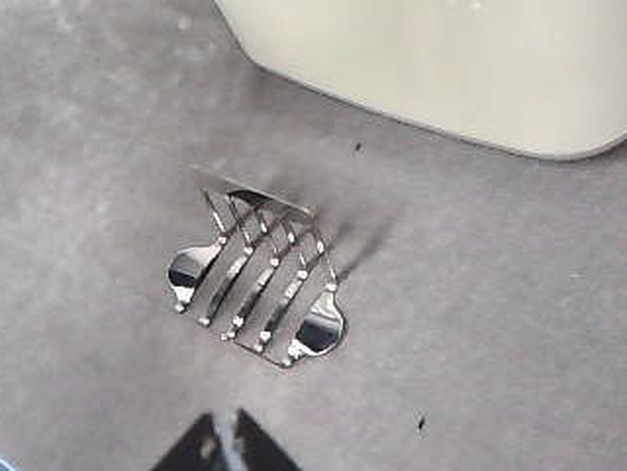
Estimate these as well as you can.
Query: ok so the surface at (x=618, y=201) and the surface at (x=46, y=289), which one is further away from the camera in this shot
Answer in a sentence.
Result: In this photo, of the surface at (x=618, y=201) and the surface at (x=46, y=289), the more distant one is the surface at (x=46, y=289).
Query: please estimate depth for the surface at (x=524, y=299)
Answer in a sentence.
Result: Looking through the camera, the surface at (x=524, y=299) is about 0.442 m away.
Query: What's the camera depth reading for the surface at (x=445, y=175)? Answer in a sentence.
Result: The surface at (x=445, y=175) appears at a camera distance of 0.487 m.
